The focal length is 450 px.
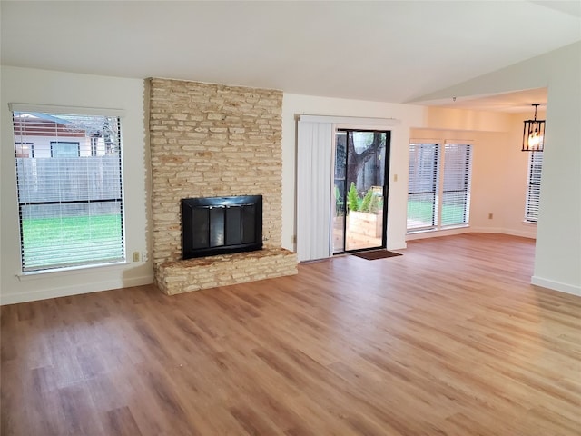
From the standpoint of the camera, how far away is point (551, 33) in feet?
15.8

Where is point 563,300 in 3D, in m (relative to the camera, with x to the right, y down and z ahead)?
(3.06, 0.92, 5.07)

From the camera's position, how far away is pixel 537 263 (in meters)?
5.61

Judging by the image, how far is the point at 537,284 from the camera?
5.60 m

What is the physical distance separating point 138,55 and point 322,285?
3281mm

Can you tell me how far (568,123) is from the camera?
5.20m

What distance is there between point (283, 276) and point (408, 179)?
320 centimetres

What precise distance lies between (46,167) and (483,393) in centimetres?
464

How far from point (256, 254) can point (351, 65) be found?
2630mm

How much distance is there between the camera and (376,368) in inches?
134

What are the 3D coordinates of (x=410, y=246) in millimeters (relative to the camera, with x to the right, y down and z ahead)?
(2135, 507, 8008)

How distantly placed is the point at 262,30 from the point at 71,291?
350cm

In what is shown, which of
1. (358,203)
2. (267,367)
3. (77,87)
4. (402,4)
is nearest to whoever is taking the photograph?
(267,367)

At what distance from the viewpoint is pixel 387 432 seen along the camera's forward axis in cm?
260

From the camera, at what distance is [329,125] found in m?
6.67

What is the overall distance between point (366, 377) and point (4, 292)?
3839 millimetres

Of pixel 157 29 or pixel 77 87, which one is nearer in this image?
pixel 157 29

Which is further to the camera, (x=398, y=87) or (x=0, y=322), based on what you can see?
(x=398, y=87)

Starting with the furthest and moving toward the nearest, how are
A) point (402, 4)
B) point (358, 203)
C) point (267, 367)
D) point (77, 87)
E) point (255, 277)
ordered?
point (358, 203) > point (255, 277) > point (77, 87) > point (402, 4) > point (267, 367)

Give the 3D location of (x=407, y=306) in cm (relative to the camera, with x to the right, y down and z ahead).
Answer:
(124, 94, 479)

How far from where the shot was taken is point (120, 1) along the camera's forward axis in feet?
11.5

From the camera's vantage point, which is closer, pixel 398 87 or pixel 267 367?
pixel 267 367

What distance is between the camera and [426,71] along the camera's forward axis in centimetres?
587
